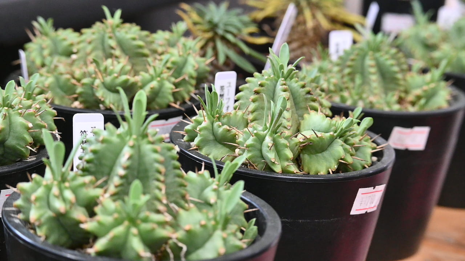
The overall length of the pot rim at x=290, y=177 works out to 12.5 centimeters.
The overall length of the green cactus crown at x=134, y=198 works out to 11.4 centimeters.
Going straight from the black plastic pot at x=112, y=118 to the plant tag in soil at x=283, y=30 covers 18.3 centimeters.
